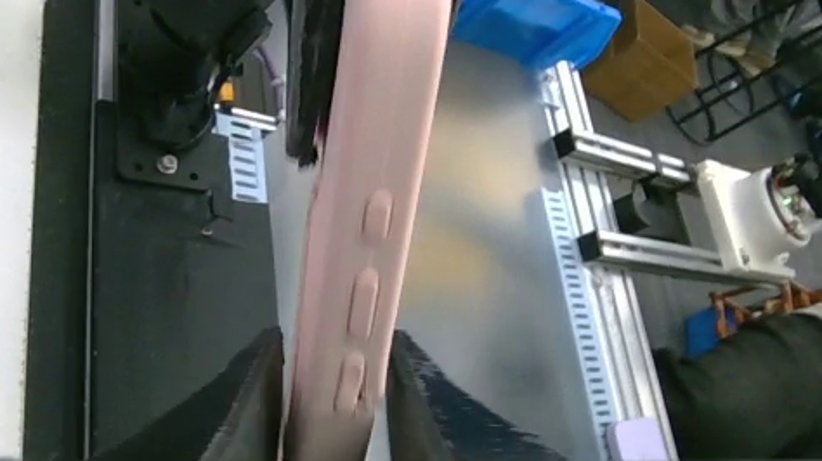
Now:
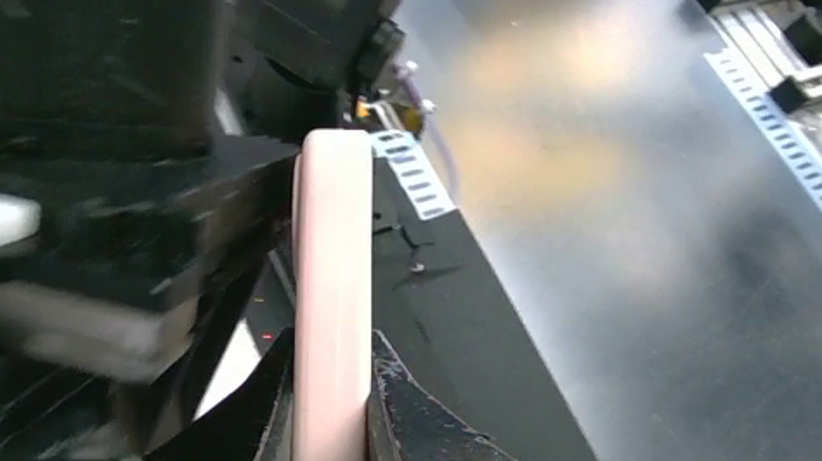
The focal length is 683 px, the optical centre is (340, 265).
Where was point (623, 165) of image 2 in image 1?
[428, 236]
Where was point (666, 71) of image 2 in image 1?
[502, 184]
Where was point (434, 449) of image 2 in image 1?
on the gripper
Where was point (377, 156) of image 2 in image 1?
[221, 134]
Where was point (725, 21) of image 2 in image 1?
[571, 171]
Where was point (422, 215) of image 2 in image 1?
[234, 195]
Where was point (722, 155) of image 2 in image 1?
[516, 266]
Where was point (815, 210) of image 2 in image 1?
[571, 342]
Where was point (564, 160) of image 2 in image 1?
hidden
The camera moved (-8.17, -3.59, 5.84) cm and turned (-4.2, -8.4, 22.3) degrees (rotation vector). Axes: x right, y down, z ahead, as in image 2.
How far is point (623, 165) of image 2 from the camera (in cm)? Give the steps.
Same point in image 1: (428, 236)
Lens distortion: small
Corrected for the turn = (428, 236) rotated by (4.2, 8.4, -22.3) degrees = (503, 133)
Disparity in x = 503 - 623 = -120 px
Pixels from centre = 503 - 340 = 163 px
Depth = (focal length · move right - pixels from centre · move ahead) / disparity = (683 · (-8.17) - 163 · 5.84) / (-120) = (-5580.11 - 951.92) / (-120) = -6532.03 / (-120) = 54.4 cm
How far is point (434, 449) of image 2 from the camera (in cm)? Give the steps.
Same point in image 1: it moves with the camera, so can't triangulate
Depth by eye ≈ 8.2 cm
